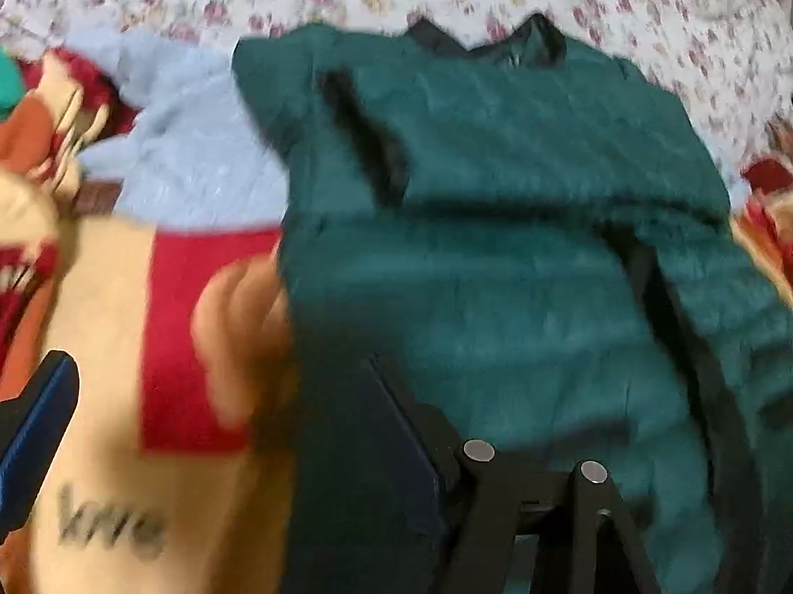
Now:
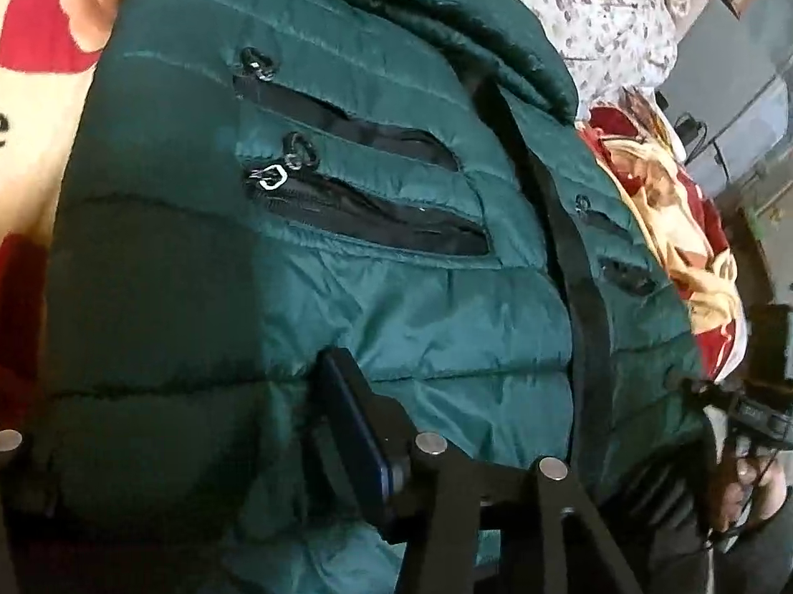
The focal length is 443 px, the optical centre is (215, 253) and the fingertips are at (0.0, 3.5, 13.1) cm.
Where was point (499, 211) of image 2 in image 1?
[667, 465]
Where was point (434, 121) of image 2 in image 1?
[605, 395]
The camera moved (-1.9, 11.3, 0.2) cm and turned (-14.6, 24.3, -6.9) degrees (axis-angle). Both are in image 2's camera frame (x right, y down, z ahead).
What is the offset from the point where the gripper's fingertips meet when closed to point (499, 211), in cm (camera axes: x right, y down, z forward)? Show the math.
Match in image 1: (667, 465)
Lens distortion: too large to triangulate
Depth ≈ 18.5 cm
Right of the camera ≈ 14.0 cm
Down from the camera ≈ -2.1 cm
From the fingertips = (right, down, depth) − fingertips = (14.0, -2.1, 18.5) − (0.0, 3.5, 13.1) = (14.0, -5.6, 5.4) cm
Between the fingers? no
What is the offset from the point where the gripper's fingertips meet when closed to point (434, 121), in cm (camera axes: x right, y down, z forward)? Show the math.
Match in image 1: (605, 395)
Lens distortion: too large to triangulate
Depth ≈ 20.9 cm
Right of the camera ≈ 11.7 cm
Down from the camera ≈ -7.1 cm
From the fingertips = (right, down, depth) − fingertips = (11.7, -7.1, 20.9) − (0.0, 3.5, 13.1) = (11.7, -10.6, 7.8) cm
Between the fingers? no
